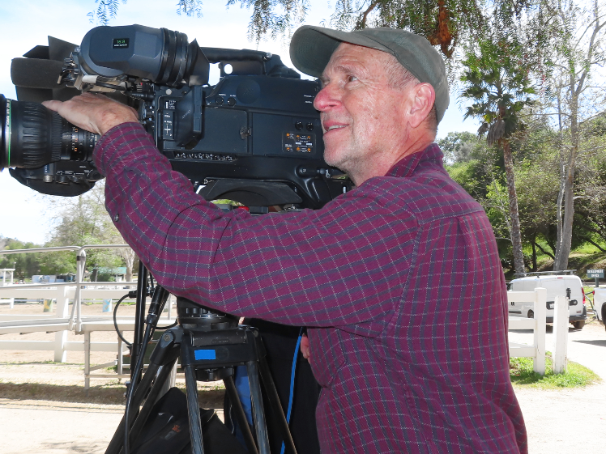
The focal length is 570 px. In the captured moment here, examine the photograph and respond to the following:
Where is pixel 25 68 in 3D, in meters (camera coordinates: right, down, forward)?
(-0.76, -0.44, 1.54)

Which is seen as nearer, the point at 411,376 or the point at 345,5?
the point at 411,376

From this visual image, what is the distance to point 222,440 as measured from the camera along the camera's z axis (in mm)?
1481

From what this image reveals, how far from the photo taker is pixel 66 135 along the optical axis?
1438mm

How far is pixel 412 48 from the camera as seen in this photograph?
1.37 meters

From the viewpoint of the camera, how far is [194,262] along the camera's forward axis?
1.04 m

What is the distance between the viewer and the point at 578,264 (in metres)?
31.9

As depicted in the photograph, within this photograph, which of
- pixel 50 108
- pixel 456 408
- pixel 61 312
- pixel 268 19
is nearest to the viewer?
pixel 456 408

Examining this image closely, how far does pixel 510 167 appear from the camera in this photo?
21482 mm

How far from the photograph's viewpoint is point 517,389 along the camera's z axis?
6932 millimetres

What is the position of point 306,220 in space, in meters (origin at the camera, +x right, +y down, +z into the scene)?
(0.01, -0.01, 1.10)

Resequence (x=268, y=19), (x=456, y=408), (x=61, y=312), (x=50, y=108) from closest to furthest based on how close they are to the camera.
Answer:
1. (x=456, y=408)
2. (x=50, y=108)
3. (x=268, y=19)
4. (x=61, y=312)

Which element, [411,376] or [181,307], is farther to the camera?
[181,307]

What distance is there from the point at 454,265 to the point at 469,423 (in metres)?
0.30

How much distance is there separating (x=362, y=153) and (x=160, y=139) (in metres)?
0.50

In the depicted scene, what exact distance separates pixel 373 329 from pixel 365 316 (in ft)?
0.16

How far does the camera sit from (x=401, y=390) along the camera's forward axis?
1.12 metres

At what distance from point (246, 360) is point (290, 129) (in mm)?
638

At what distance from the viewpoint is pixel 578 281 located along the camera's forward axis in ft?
48.8

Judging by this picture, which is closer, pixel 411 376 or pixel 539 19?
pixel 411 376

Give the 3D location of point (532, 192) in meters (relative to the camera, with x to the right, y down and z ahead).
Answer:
(10.80, -1.64, 27.46)

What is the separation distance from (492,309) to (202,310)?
0.67 metres

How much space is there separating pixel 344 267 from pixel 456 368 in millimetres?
306
